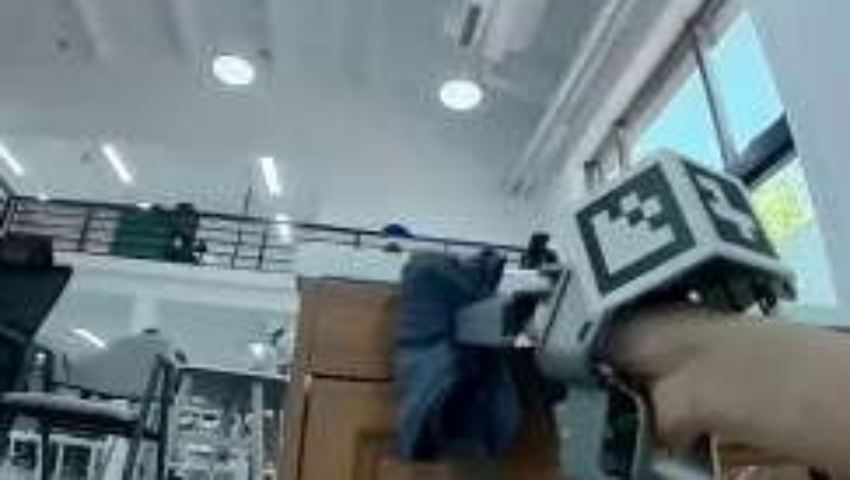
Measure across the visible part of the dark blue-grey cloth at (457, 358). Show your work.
Real size ≈ 13.5 cm
Edges: (448, 258), (466, 457)
Size in the image = √((466 − 448)² + (457 − 258)²) = 200 px
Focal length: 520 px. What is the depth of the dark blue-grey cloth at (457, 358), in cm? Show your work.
Distance = focal length × real size ÷ size in the image = 520 × 13.5 ÷ 200 = 35.1 cm
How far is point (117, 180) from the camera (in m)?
6.941
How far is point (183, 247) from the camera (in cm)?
662.6
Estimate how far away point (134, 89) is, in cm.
686.4
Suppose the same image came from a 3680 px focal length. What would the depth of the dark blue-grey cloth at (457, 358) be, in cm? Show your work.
Distance = focal length × real size ÷ size in the image = 3680 × 13.5 ÷ 200 = 248.4 cm
